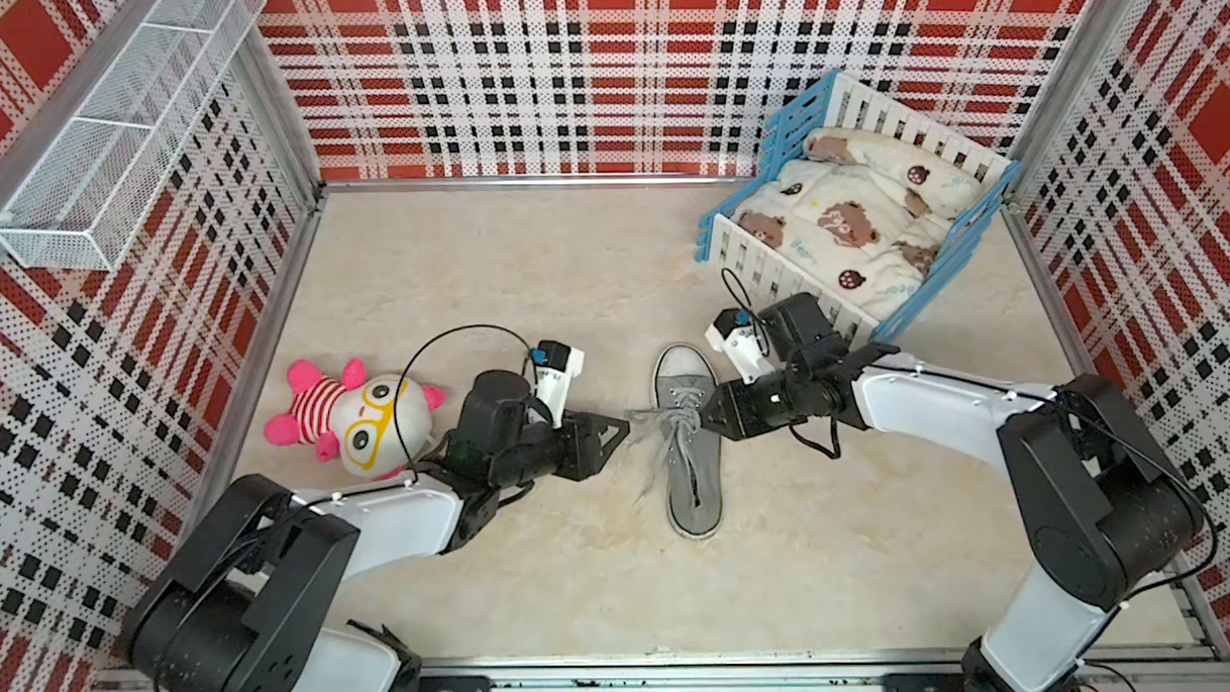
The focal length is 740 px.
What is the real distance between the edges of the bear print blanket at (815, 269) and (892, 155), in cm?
20.6
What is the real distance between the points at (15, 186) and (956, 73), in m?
1.155
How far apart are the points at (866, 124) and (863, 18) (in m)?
0.152
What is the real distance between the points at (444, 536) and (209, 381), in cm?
54.3
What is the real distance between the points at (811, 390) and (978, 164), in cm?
47.9
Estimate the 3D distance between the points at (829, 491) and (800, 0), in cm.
65.8
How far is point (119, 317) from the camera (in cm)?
82.2
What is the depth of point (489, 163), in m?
1.284
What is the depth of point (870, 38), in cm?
108.5
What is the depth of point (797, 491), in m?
0.907
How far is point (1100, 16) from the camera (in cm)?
100.1
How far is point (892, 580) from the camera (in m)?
0.849
